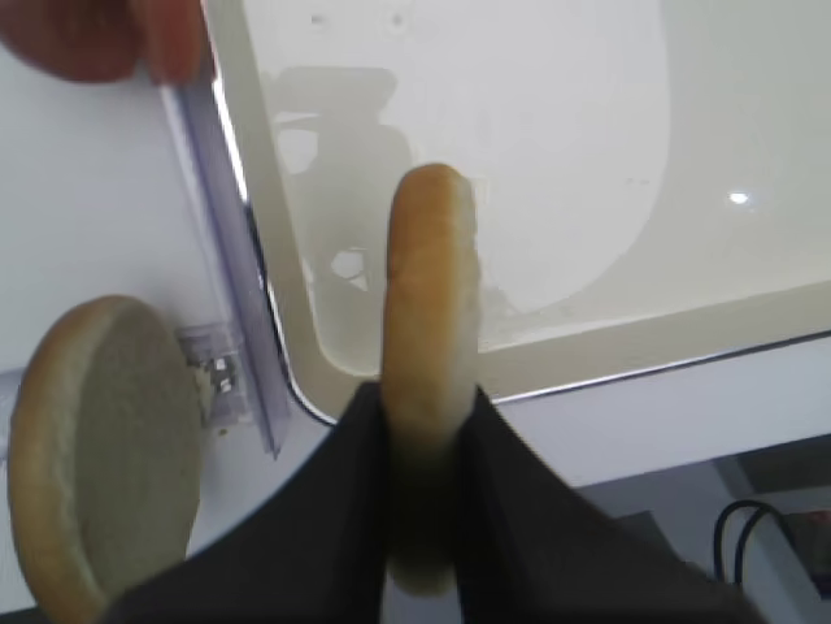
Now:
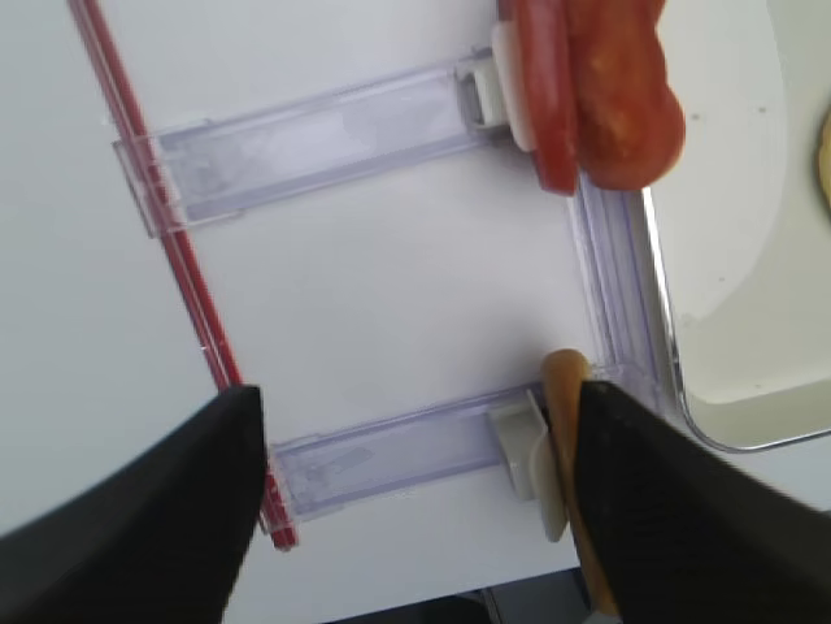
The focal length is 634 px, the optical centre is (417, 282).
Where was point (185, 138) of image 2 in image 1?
out of view
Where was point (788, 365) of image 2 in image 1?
hidden
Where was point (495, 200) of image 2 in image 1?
[65, 105]
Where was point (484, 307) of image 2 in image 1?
[67, 243]
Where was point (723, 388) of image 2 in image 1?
[370, 355]
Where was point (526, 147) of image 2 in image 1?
out of view
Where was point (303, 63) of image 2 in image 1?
out of view
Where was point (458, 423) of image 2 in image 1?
hidden
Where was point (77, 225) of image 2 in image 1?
out of view
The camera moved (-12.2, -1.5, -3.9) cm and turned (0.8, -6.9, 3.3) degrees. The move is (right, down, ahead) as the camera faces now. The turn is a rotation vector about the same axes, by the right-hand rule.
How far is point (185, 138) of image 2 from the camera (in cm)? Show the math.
In image 1: out of view, so can't triangulate
Estimated depth ≈ 24.8 cm
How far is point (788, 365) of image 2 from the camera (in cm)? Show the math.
In image 1: hidden, so can't triangulate
Estimated depth ≈ 28.0 cm
